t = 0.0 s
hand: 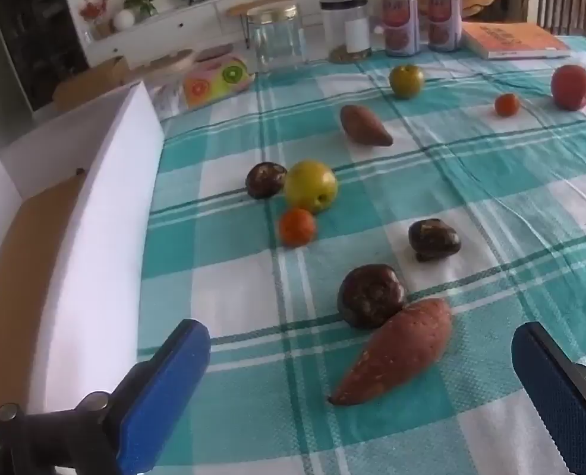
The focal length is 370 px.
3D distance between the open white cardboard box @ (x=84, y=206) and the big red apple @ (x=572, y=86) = 567 millimetres
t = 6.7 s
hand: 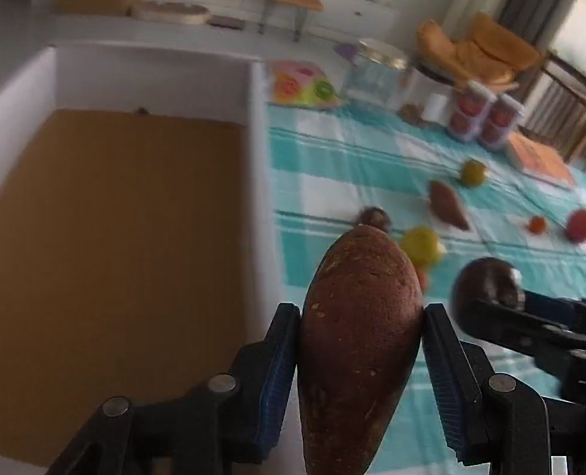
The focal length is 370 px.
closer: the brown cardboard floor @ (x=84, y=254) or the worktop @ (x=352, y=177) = The brown cardboard floor
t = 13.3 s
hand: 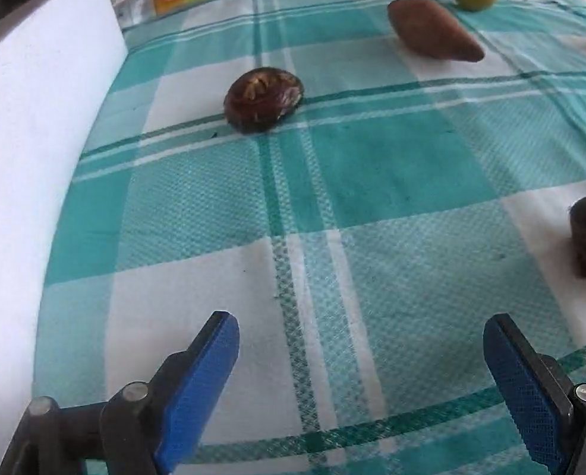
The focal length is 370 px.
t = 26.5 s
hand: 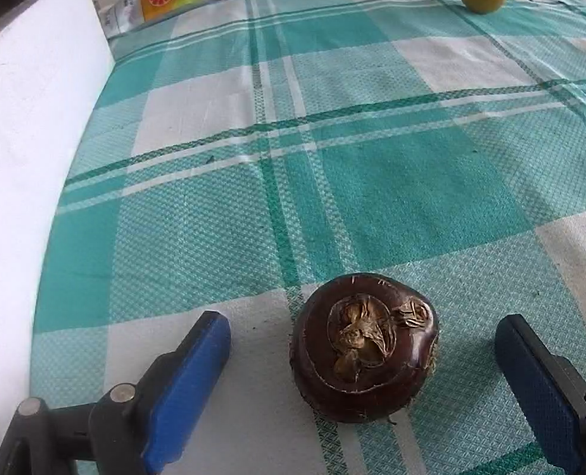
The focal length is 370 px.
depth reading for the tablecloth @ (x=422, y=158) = 155 millimetres
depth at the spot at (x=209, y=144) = 184 millimetres
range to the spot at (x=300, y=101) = 194 millimetres
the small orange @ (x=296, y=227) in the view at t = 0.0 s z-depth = 305 millimetres
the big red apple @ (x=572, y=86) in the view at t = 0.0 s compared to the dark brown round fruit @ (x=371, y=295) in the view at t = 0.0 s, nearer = The dark brown round fruit
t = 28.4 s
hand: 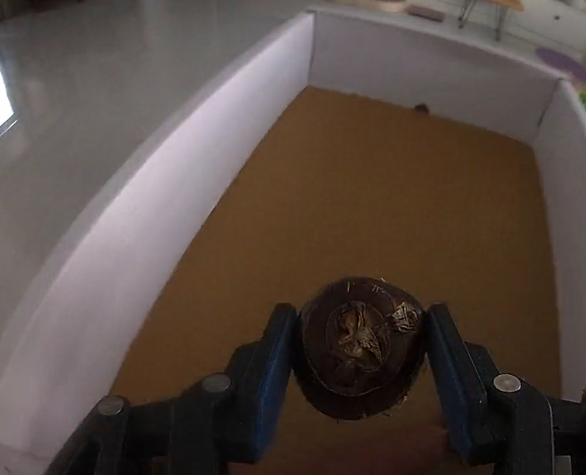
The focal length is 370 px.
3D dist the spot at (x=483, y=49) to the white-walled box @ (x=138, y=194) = 346 millimetres
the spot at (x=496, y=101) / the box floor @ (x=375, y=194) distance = 193 millimetres
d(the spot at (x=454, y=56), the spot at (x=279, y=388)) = 369 millimetres
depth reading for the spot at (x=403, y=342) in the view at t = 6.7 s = 101 millimetres
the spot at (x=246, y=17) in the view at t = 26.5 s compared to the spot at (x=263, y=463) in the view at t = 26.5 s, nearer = The spot at (x=263, y=463) in the view at t = 26.5 s
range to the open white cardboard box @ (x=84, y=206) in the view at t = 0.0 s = 257 millimetres
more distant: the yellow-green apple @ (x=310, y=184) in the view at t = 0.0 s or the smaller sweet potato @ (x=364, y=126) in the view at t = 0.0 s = The smaller sweet potato
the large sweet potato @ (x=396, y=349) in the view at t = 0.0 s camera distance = 203 millimetres
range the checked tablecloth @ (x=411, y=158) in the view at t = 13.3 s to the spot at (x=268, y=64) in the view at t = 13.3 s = 134 millimetres
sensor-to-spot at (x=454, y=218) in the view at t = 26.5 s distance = 133 millimetres
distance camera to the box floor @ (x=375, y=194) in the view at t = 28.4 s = 300 millimetres
